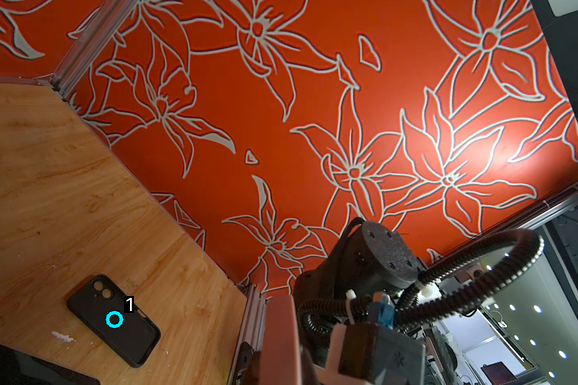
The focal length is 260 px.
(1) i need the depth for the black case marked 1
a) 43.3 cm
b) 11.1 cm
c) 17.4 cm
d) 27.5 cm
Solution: a)
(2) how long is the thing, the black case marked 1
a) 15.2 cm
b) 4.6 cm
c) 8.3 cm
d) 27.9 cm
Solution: a)
